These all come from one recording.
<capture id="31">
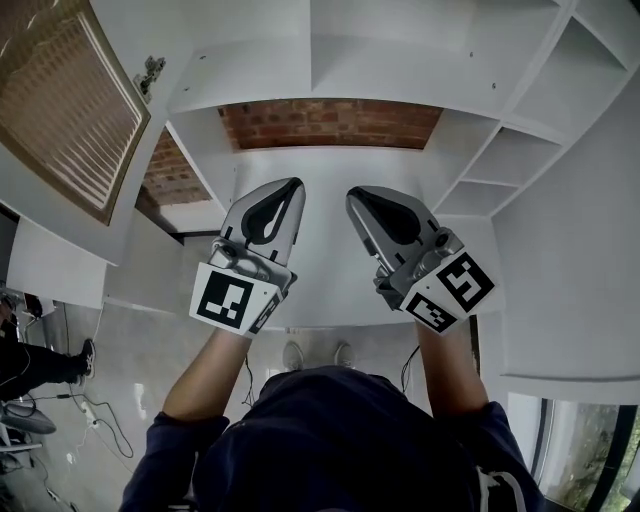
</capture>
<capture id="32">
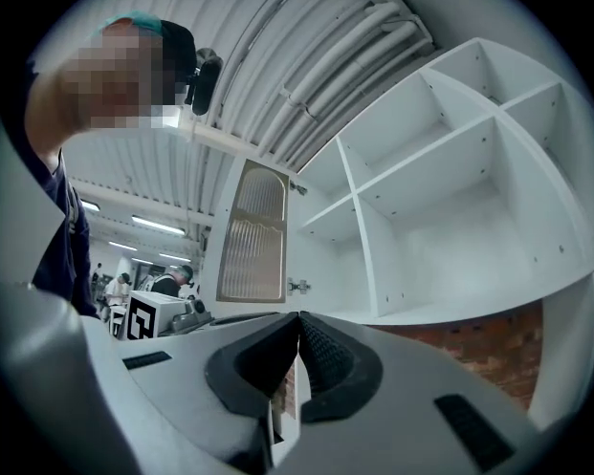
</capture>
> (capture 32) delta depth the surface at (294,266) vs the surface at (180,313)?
38.2 cm
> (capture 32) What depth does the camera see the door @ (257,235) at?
48.2 cm
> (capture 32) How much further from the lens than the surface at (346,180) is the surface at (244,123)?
54.4 cm
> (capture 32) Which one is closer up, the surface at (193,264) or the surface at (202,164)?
the surface at (202,164)
